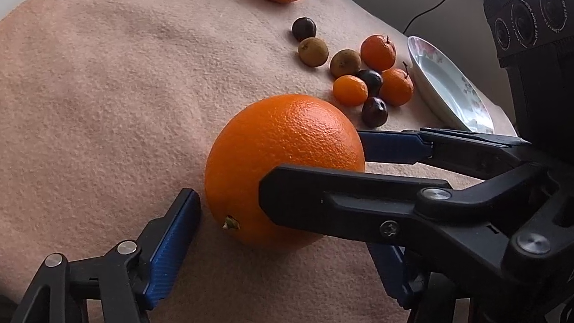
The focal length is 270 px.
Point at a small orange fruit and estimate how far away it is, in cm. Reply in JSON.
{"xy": [349, 88], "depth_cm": 20.6}
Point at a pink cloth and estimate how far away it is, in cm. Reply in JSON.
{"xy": [91, 104], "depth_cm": 11.9}
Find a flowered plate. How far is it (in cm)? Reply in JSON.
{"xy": [445, 88], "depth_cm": 35.4}
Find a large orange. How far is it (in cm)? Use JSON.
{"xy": [292, 128], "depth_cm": 9.4}
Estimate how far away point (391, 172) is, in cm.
18.9
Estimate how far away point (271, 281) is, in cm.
11.0
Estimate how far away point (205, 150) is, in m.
0.138
